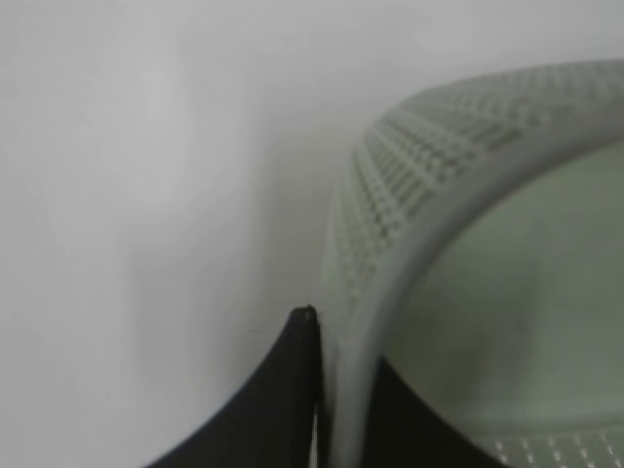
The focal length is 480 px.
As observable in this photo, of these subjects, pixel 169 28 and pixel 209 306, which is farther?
pixel 209 306

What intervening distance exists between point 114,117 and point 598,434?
215 mm

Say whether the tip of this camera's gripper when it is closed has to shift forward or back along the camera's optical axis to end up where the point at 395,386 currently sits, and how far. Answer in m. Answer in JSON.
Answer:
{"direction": "back", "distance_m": 0.037}

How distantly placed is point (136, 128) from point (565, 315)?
0.170 meters

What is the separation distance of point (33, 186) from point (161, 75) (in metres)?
0.061

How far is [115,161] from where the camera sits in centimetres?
17.9

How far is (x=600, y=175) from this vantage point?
158mm

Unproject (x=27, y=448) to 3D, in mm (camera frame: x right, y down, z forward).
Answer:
(-118, 96, 201)

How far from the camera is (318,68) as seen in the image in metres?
0.185

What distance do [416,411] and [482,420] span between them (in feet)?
0.411

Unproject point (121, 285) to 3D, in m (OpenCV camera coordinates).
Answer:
(-0.076, 0.027, 0.191)

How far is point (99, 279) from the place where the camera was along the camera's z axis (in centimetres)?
18.9

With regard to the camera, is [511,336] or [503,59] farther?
[503,59]

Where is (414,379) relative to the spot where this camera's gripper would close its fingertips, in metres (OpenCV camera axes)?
(0.035, 0.023, 0.055)

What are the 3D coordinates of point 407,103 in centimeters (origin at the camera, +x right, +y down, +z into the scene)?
(3.7, -4.5, 18.9)

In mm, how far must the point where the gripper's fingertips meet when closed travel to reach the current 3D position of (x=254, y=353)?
99

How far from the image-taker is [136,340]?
7.81 inches

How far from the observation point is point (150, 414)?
20.8 cm

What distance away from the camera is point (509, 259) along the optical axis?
16.6cm

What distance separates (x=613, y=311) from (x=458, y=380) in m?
0.061

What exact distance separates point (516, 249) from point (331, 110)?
0.086 meters

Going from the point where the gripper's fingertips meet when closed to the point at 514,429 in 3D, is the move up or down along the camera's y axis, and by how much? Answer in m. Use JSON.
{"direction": "down", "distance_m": 0.044}

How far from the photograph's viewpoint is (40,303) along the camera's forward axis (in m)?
0.187

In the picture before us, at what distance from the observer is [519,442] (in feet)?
0.594
